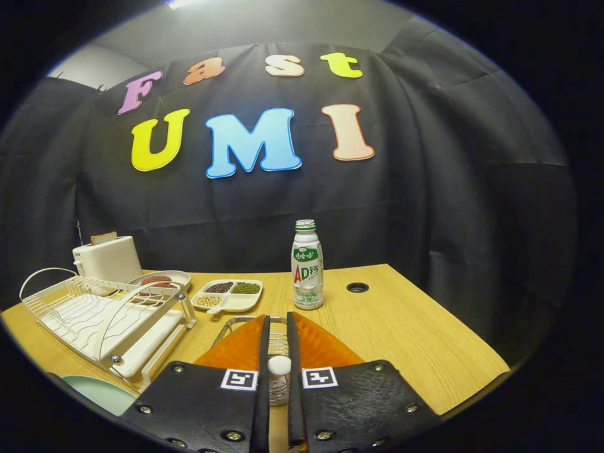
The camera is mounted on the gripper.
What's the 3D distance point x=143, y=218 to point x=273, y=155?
23 inches
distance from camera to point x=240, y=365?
3 inches
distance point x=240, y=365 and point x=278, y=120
32 inches
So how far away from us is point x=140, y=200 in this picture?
25 inches
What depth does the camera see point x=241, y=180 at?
27 inches
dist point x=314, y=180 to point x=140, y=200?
28 inches
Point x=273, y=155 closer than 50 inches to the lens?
yep
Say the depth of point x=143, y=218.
26 inches
